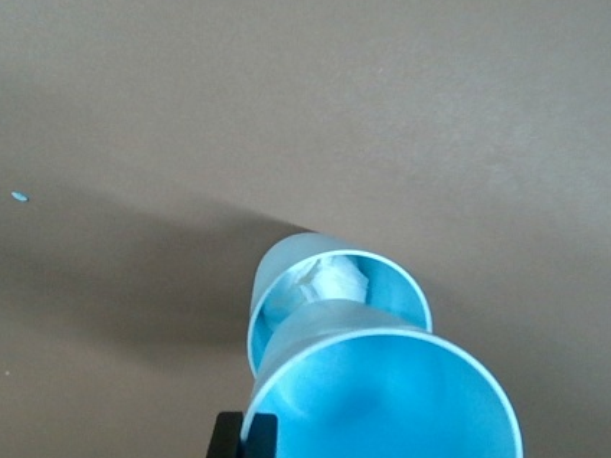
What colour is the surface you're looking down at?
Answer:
The surface is greyish-brown.
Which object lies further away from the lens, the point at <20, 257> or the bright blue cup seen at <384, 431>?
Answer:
the point at <20, 257>
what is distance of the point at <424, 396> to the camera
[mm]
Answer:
about 199 mm
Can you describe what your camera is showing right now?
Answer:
Two light blue cups are at the bottom of the view, one nearer to me and one just beyond it, against a plain greyish-brown surface. The farther cup has something white and crumpled-looking inside, and a dark gripper tip shows at the rim of the nearer cup. A tiny blue piece lies on the surface off to the left.
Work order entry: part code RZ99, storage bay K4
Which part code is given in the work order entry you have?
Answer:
The part code is RZ99.
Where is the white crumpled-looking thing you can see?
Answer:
It is inside the farther of the two cups.
